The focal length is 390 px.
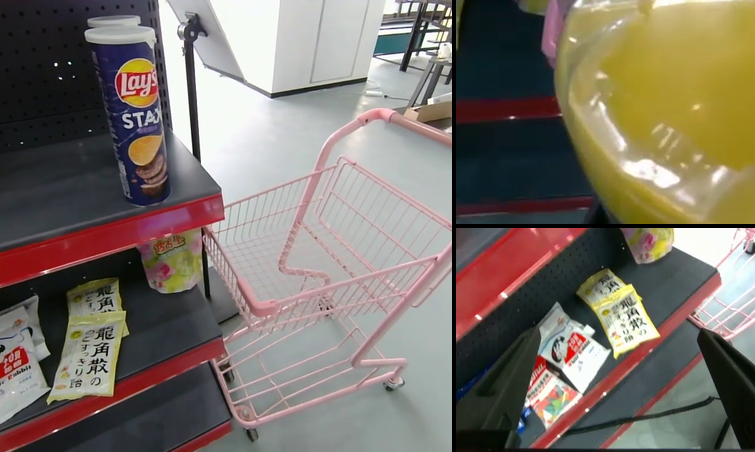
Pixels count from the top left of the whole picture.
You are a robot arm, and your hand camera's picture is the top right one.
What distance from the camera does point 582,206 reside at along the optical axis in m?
1.03

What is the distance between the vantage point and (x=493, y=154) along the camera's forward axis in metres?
1.10

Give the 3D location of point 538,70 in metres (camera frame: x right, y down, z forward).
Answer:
(-0.108, -0.068, 0.720)

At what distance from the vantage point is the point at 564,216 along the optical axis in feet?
3.55

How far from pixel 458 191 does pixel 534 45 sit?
520 mm

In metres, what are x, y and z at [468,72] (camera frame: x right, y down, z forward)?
(-0.223, -0.063, 0.738)

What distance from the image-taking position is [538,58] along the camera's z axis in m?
0.73

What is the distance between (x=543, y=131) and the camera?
1105 mm

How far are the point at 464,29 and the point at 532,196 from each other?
44.3 cm

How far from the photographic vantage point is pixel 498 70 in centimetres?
73.2

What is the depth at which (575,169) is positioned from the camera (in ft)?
3.46

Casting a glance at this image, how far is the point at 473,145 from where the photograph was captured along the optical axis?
1.12m

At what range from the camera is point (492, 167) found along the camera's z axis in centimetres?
108.6

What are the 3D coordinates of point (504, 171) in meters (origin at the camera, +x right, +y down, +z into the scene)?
(-0.252, 0.156, 1.077)
